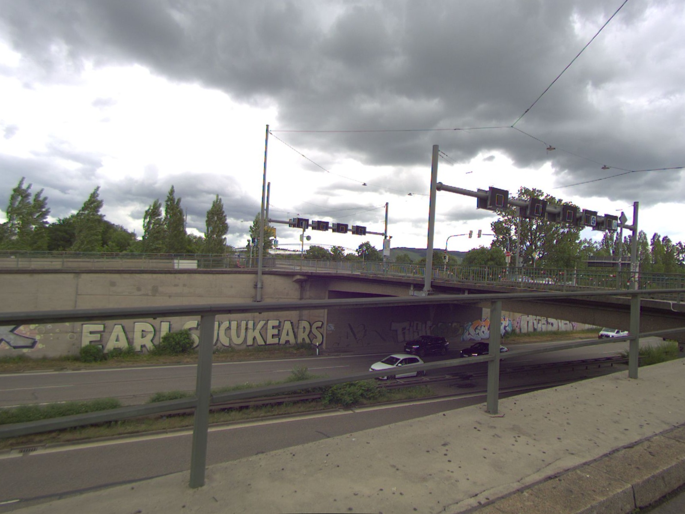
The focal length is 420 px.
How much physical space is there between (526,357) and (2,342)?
131 feet

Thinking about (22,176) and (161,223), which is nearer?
(22,176)

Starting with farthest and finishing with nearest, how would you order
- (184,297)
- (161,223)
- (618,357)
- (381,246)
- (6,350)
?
(381,246)
(161,223)
(618,357)
(184,297)
(6,350)

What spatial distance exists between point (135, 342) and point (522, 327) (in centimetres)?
4670

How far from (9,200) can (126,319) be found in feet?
52.6

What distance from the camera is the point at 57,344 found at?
27.9m

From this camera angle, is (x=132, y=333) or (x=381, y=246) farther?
(x=381, y=246)

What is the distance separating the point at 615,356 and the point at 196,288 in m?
36.0

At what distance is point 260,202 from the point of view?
114 feet

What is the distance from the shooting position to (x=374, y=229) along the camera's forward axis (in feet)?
209

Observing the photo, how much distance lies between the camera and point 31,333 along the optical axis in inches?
1065

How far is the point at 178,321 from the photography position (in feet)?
105

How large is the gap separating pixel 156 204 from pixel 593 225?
3994cm

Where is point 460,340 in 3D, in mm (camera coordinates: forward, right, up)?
(45802, 12728, -8694)

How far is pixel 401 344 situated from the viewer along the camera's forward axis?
41.3 m

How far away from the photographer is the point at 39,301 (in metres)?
27.3

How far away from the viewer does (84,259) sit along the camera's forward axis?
3413 cm

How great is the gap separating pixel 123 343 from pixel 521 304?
26.4m

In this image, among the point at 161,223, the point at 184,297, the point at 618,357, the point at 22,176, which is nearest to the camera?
the point at 184,297

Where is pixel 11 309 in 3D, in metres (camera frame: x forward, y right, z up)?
(26.53, -21.24, -3.25)

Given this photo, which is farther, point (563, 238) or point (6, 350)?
point (563, 238)

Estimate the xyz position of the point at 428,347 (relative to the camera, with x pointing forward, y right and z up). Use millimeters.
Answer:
(37913, 7678, -7768)

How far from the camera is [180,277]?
3198 centimetres
